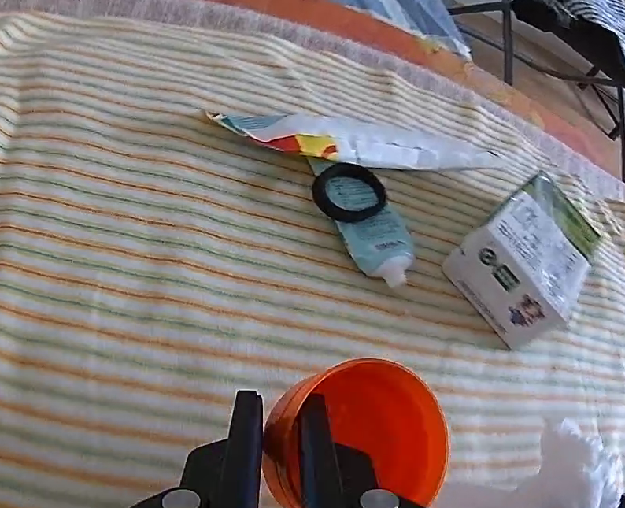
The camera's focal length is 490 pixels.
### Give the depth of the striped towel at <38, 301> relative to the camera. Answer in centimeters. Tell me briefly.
The camera is separated from the striped towel at <38, 301> by 16.4 centimeters.

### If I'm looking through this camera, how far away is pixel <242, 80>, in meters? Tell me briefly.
The distance between the lens and pixel <242, 80> is 0.277 meters.

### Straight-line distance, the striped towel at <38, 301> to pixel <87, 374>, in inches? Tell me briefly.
Straight-line distance, the striped towel at <38, 301> to pixel <87, 374>: 1.4 inches.

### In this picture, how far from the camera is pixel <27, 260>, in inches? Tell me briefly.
The z-distance from the camera to pixel <27, 260> is 6.7 inches.

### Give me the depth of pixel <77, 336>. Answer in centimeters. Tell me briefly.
In this image, the depth of pixel <77, 336> is roughly 16.4 centimeters.

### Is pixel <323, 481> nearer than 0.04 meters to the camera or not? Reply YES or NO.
NO

